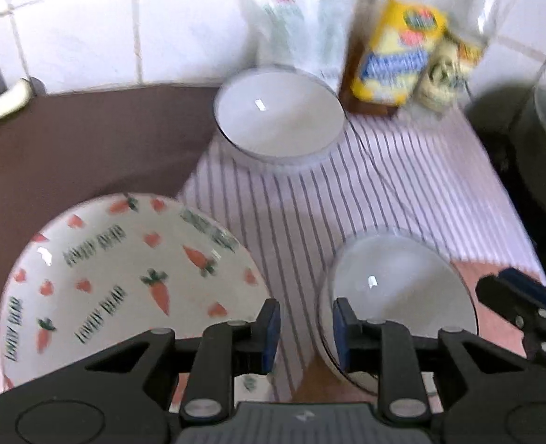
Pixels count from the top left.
Point to the carrot-printed plate.
(125, 278)
depth from camera for the surface at (144, 388)
Give it in metres. Roughly is fine.
0.07 metres
What depth does the camera see the surface at (94, 58) at (metres)? Roughly is fine.
0.33 metres
